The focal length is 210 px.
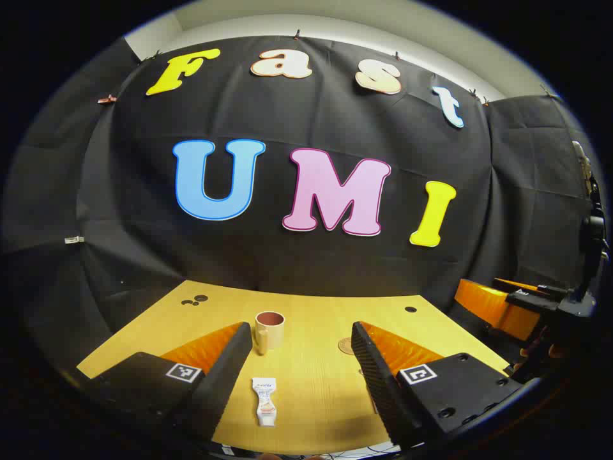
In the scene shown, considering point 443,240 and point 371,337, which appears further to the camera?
point 443,240

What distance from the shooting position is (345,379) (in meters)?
0.357

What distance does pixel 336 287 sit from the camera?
793 millimetres

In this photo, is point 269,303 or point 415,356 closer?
point 415,356

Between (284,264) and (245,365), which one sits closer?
(245,365)

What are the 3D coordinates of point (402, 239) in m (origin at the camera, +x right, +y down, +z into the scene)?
(0.380, 0.040, 0.746)

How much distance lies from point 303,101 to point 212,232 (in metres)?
0.615

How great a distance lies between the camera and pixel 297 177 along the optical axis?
0.652 metres

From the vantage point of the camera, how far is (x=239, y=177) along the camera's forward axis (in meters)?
0.632

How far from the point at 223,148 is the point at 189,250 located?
445 millimetres

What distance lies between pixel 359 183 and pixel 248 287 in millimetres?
611

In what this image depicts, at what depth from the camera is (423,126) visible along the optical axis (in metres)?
0.615

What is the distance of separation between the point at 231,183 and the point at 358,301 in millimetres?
712

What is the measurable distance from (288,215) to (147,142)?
2.197ft

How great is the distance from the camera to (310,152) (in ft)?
2.066

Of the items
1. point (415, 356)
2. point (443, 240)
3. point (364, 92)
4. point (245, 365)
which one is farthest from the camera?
point (443, 240)

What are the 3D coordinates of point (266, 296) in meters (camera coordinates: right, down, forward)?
(-0.158, 0.300, 0.762)

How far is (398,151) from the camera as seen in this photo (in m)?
0.645

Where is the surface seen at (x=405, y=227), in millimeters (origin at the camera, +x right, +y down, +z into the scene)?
(384, -12, 732)

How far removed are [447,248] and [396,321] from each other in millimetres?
448

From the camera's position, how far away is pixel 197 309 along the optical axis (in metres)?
0.581

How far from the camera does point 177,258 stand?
705mm

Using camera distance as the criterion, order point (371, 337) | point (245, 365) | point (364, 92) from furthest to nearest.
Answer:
point (364, 92) → point (245, 365) → point (371, 337)
